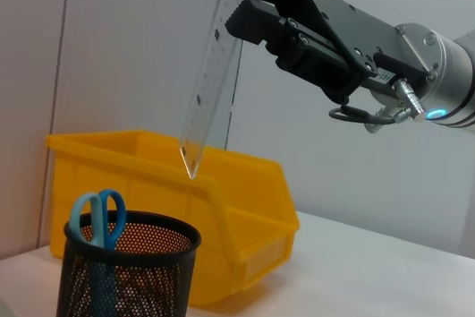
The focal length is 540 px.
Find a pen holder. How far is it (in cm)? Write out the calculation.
Position in the image: (125, 299)
Edge pixels: (61, 278), (187, 290)
Size in pixels = sqrt((187 - 61)^2 + (290 - 278)^2) = 127 px
Real size ≈ 7.4 cm
Depth = focal length * real size / size in pixels = 540 * 7.4 / 127 = 31.5 cm
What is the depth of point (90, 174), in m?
0.503
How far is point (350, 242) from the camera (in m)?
0.754
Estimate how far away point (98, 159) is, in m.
0.494
